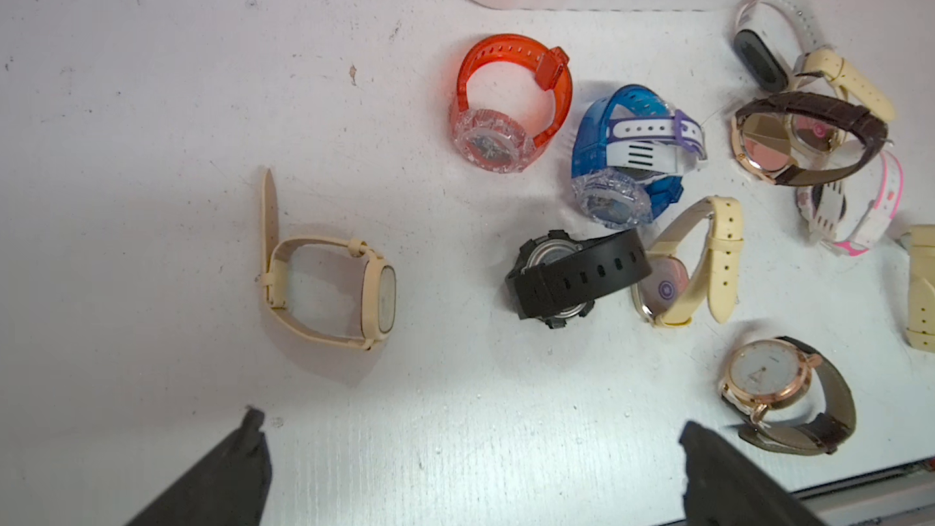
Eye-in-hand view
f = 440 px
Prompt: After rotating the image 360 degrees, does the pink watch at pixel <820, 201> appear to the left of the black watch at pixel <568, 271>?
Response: No.

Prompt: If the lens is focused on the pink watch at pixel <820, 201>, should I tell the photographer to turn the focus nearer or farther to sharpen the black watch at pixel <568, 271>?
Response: Nearer.

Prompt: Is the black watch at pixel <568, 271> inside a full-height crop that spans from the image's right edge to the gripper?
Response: Yes.

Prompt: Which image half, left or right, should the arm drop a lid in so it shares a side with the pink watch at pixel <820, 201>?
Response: Right.

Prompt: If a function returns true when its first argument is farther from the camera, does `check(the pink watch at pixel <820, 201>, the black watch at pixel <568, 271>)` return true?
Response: Yes.

